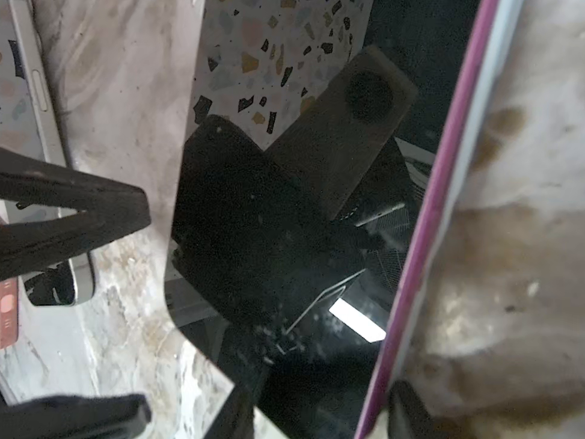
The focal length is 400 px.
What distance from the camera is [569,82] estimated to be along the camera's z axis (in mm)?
64

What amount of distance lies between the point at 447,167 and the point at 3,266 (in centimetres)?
13.7

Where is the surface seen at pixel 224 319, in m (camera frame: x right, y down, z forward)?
(-0.019, 0.026, 0.120)

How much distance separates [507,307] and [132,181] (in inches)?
5.33

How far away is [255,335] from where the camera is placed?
0.11 metres

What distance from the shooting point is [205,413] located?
0.511ft

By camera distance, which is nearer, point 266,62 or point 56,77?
point 266,62

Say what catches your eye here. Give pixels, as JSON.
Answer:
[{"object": "phone", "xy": [315, 190]}]

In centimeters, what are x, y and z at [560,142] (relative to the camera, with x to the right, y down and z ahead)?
(4.7, -1.3, 6.7)

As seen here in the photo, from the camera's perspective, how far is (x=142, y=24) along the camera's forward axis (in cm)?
13.9

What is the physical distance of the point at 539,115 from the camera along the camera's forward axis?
0.07 metres

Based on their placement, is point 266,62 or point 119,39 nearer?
point 266,62

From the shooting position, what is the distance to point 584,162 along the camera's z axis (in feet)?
0.21

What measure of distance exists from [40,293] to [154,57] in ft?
0.48

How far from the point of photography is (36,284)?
0.22 metres

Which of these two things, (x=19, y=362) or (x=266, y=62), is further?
(x=19, y=362)

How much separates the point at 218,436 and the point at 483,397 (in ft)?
0.18

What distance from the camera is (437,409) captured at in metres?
0.09
